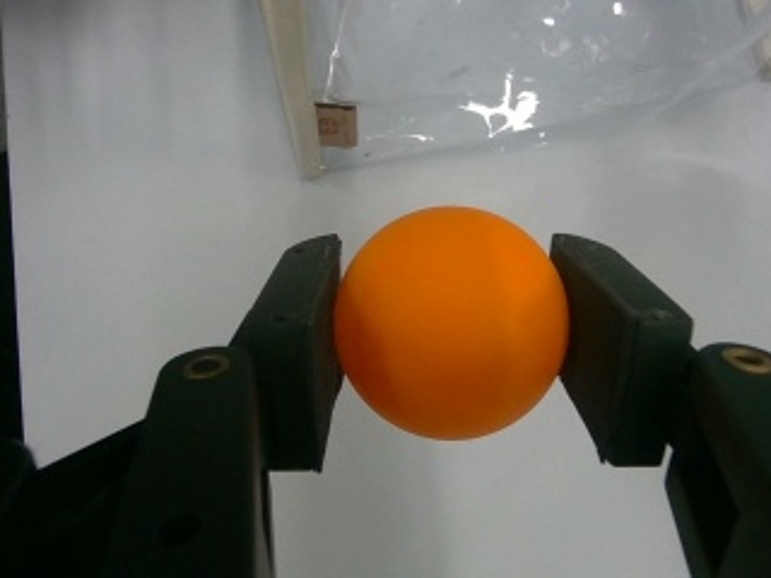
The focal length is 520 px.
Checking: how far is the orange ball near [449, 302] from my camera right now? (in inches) 3.4in
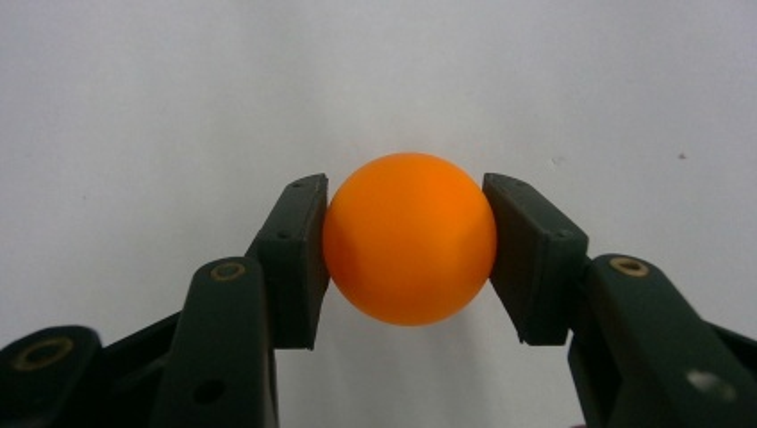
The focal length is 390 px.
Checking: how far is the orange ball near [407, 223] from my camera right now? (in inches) 3.4in
